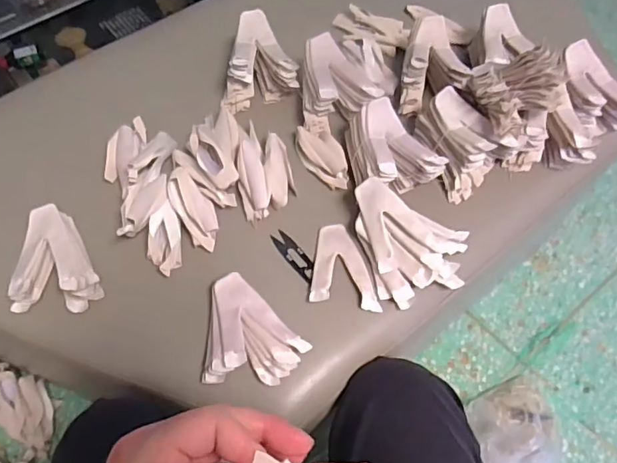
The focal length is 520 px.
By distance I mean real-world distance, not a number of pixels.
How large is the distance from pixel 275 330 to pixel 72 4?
1180mm

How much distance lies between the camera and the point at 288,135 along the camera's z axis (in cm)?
73.3

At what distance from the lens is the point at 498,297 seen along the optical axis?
40.12 inches

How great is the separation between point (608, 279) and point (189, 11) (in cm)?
95.5

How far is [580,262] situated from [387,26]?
0.625 metres

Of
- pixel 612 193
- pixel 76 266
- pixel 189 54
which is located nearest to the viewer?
pixel 76 266

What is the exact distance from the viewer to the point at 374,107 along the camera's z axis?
2.179 feet

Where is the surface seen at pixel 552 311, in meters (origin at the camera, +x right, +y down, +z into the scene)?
(0.469, 0.155, 1.016)

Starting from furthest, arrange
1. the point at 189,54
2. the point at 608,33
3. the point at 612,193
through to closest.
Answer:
the point at 608,33 > the point at 612,193 > the point at 189,54

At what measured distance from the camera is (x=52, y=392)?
87.2 centimetres

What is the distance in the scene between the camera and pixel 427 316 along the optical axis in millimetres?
619

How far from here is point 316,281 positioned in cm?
60.6

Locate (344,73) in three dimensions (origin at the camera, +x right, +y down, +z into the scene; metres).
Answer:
(0.047, -0.212, 0.710)

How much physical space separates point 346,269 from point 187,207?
0.206 metres

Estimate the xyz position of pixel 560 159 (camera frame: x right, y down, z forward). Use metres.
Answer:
(0.340, -0.096, 0.719)

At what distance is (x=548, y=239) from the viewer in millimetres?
1096

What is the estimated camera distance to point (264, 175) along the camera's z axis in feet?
2.112

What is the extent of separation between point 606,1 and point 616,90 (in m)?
1.063

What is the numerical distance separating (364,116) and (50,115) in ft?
1.600

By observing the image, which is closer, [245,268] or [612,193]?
[245,268]

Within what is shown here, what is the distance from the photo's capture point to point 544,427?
34.42 inches

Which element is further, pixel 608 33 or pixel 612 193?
pixel 608 33
